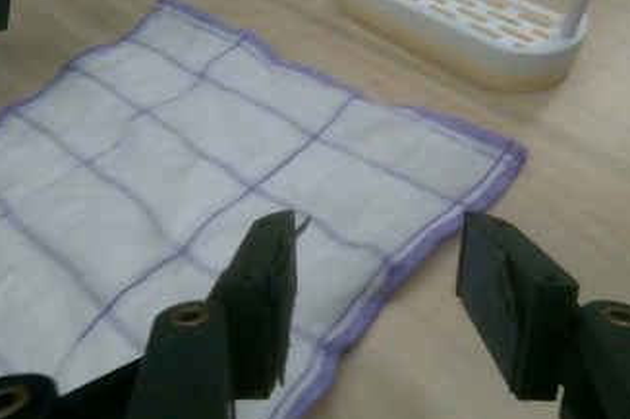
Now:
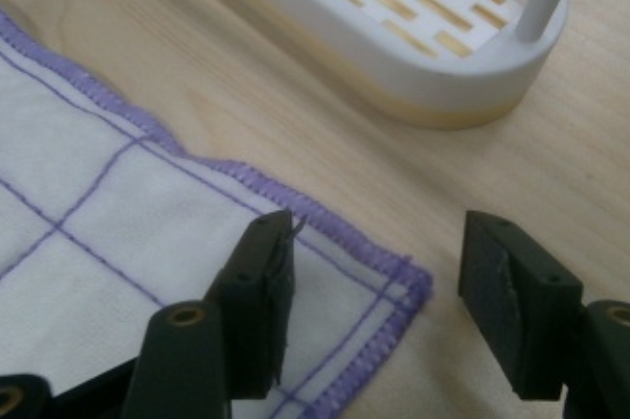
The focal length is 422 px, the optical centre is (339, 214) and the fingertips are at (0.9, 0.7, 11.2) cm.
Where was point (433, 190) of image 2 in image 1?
[520, 120]
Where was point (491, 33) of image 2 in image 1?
[545, 40]
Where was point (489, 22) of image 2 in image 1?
[542, 37]
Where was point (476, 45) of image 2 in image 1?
[536, 45]
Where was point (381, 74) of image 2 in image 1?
[479, 56]
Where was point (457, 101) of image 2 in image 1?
[530, 70]
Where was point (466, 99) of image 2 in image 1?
[535, 68]
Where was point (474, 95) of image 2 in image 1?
[540, 66]
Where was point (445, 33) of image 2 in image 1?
[518, 43]
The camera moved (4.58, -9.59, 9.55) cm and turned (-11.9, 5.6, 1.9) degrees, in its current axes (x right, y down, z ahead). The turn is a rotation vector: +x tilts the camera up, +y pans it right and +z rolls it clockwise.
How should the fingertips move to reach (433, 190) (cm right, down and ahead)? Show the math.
Same point in image 1: (520, 120)
Lens distortion: small
Without the rotation = (520, 120) rotated by (11.9, -5.6, -1.9) degrees = (479, 22)
Parallax in y = 22 - 190 = -168 px
Pixels from centre = 22 - 214 = -192 px
Depth = (focal length × move down - pixels from centre × move ahead) / parallax = (422 × (-9.59) - (-192) × 9.55) / (-168) = (-4046.98 - (-1833.6)) / (-168) = -2213.38 / (-168) = 13.2 cm
Right of the camera = (x - centre x) × depth / focal length = (433 - 339) × 13.2 / 422 = 2.9 cm
Down from the camera = (y - centre y) × depth / focal length = (190 - 214) × 13.2 / 422 = -0.8 cm
Offset = (right, down, depth) - fingertips = (2.9, -0.8, 13.2) - (0.9, 0.7, 11.2) = (2.0, -1.5, 2.0) cm
Would the fingertips close on that exact spot? no
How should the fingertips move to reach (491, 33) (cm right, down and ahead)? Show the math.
Same point in image 1: (545, 40)
Lens distortion: small
Without the rotation = (545, 40) rotated by (11.9, -5.6, -1.9) degrees = (509, -70)
Parallax in y = -70 - 33 = -103 px
Pixels from centre = -70 - 214 = -284 px
Depth = (focal length × move down - pixels from centre × move ahead) / parallax = (422 × (-9.59) - (-284) × 9.55) / (-103) = (-4046.98 - (-2712.2)) / (-103) = -1334.78 / (-103) = 13.0 cm
Right of the camera = (x - centre x) × depth / focal length = (491 - 339) × 13.0 / 422 = 4.7 cm
Down from the camera = (y - centre y) × depth / focal length = (33 - 214) × 13.0 / 422 = -5.6 cm
Offset = (right, down, depth) - fingertips = (4.7, -5.6, 13.0) - (0.9, 0.7, 11.2) = (3.8, -6.3, 1.8) cm
Would the fingertips close on that exact spot? no
